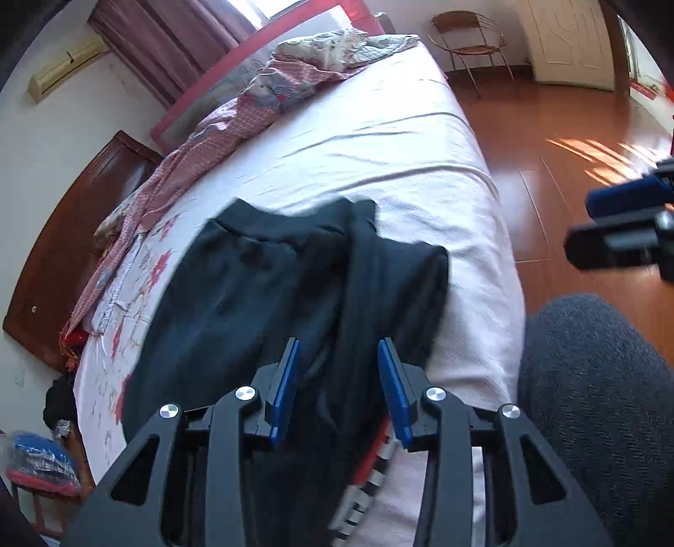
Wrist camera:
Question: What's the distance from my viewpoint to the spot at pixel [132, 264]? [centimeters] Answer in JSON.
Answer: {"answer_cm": 73.4}

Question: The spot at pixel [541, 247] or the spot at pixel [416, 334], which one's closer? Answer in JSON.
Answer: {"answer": "spot at pixel [416, 334]"}

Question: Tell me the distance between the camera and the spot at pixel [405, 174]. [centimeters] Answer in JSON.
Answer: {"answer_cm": 25.8}

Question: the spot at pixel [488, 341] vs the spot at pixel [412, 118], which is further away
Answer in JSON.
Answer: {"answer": "spot at pixel [412, 118]"}

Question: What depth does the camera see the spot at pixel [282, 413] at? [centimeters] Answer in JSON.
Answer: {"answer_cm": 7.5}

